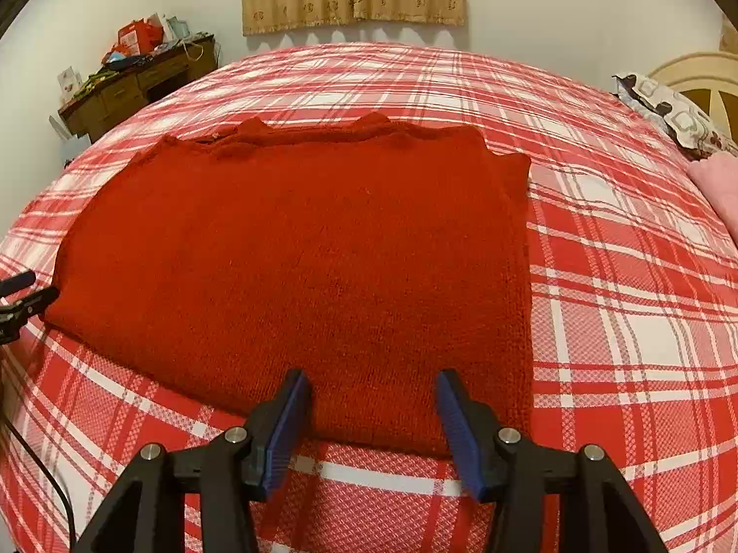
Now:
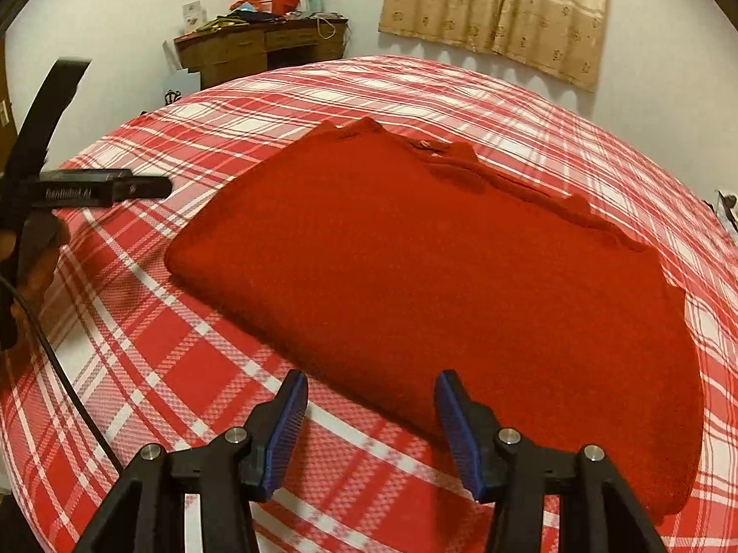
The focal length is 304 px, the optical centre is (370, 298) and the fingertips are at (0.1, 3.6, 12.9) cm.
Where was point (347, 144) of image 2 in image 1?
[149, 166]
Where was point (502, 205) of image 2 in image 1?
[269, 160]
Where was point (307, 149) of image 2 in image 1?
[115, 186]
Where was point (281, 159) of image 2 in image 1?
[94, 205]
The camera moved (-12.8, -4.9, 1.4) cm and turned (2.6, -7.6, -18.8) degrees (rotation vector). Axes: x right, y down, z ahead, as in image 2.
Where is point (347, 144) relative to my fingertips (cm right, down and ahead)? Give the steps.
Same point in image 1: (149, 166)
Lens distortion: too large to triangulate
Estimated depth ≈ 25.3 cm
Right of the camera ≈ -2.1 cm
Down from the camera ≈ -14.2 cm
Offset = (right, down, depth) - fingertips = (-2.1, -14.2, 25.3) - (0.1, 3.6, 12.9) = (-2.2, -17.8, 12.4) cm
Between the fingers? no
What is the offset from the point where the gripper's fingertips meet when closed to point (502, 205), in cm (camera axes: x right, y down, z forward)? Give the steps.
Same point in image 1: (269, 160)
Lens distortion: too large to triangulate
Estimated depth ≈ 23.2 cm
Right of the camera ≈ 11.2 cm
Down from the camera ≈ -7.8 cm
Offset = (right, down, depth) - fingertips = (11.2, -7.8, 23.2) - (0.1, 3.6, 12.9) = (11.1, -11.4, 10.3) cm
Between the fingers? no
